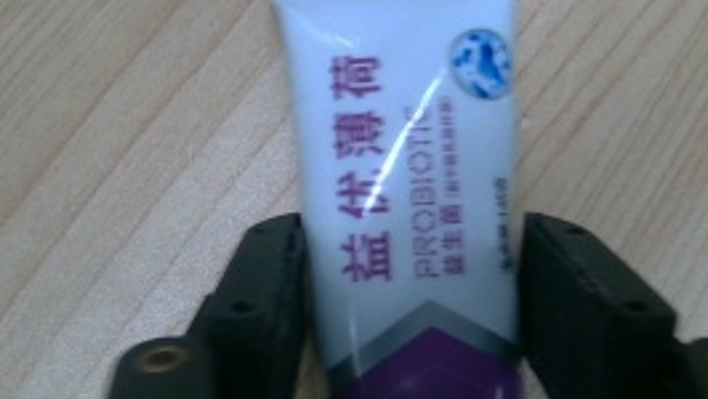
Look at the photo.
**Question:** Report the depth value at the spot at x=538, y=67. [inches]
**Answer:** 4.5 inches

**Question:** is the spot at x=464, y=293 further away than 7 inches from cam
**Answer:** no

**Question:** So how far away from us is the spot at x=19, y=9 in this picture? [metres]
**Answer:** 0.115 metres

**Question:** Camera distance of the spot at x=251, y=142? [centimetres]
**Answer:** 11.3 centimetres

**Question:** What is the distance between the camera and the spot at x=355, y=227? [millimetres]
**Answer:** 94 millimetres

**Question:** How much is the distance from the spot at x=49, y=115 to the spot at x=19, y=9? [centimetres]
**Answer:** 2.2 centimetres

